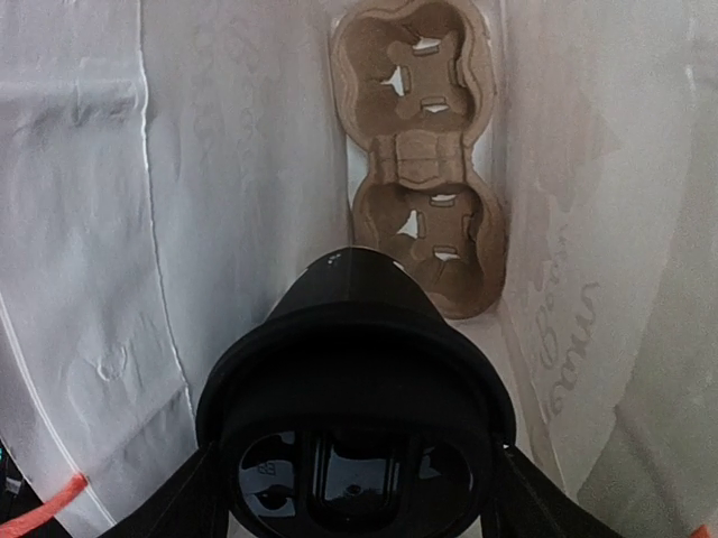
sensor-to-spot at pixel (321, 389) distance: 7.6 centimeters.
the spot at pixel (341, 492) to the spot at pixel (381, 508) dist: 1.1 centimeters.
the spot at pixel (381, 508) camera distance: 8.4 centimeters.
